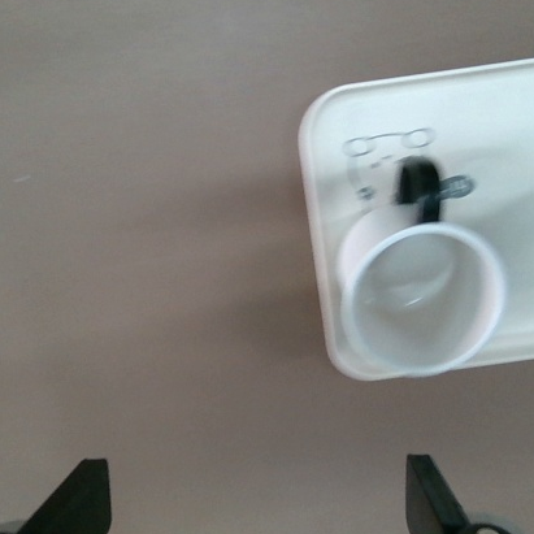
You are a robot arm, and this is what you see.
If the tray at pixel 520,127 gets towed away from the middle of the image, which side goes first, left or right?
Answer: right
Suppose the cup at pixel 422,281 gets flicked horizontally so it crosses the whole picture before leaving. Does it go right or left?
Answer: left
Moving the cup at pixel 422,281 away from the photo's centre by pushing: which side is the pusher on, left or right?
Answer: left
